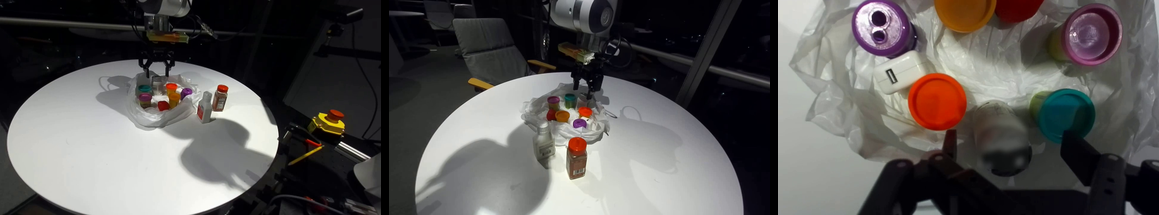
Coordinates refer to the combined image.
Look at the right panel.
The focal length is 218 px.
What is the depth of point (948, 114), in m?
0.196
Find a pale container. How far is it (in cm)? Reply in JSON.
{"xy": [998, 128], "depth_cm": 17.0}
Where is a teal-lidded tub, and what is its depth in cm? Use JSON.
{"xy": [1064, 115], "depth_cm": 20.1}
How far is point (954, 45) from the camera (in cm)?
23.3
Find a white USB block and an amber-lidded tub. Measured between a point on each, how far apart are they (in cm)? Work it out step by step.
White USB block: pixel (901, 71), depth: about 19.3 cm
Amber-lidded tub: pixel (965, 15), depth: about 18.1 cm
Gap across the image: about 7.2 cm
Depth gap = 19.3 - 18.1 = 1.2 cm
Distance = sqrt(gap across the image^2 + depth gap^2) = sqrt(7.2^2 + 1.2^2) = 7.3 cm
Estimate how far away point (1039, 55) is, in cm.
23.7
